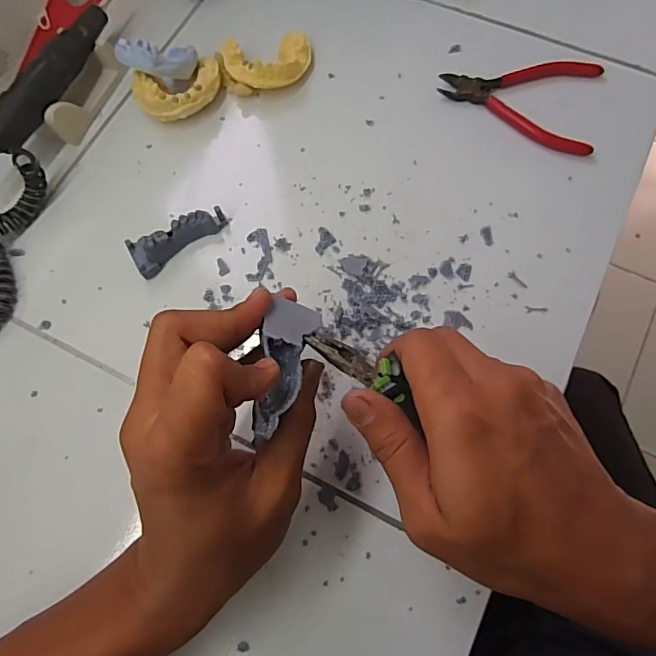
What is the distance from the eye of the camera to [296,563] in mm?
284

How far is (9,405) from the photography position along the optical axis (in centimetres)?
31.8

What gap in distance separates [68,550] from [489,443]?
261 mm

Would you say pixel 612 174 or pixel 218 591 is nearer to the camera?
pixel 218 591

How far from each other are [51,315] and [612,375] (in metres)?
1.122

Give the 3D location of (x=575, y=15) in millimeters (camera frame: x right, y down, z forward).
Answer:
(212, -269, 410)

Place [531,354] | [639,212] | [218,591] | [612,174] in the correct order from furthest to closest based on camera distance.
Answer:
[639,212] > [612,174] > [531,354] > [218,591]

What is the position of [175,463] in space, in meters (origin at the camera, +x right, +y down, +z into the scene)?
(-0.061, 0.054, 0.190)

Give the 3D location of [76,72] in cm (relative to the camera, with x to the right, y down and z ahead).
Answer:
(-19.8, -20.1, 37.5)

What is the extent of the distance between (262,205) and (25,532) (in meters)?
0.266

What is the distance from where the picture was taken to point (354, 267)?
0.337m

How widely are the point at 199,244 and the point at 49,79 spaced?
0.170 m

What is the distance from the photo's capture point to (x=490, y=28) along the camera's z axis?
1.331 feet

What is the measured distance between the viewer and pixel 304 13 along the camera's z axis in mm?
420

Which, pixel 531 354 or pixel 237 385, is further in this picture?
pixel 531 354

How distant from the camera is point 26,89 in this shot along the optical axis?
1.143ft

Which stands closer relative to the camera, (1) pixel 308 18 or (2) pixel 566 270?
(2) pixel 566 270

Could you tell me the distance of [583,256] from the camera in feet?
1.098

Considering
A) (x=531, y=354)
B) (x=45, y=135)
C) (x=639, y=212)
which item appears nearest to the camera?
(x=531, y=354)

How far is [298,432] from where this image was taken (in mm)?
232

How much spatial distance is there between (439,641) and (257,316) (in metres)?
0.208

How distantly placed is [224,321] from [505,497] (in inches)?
5.74

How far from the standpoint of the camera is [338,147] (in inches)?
14.72
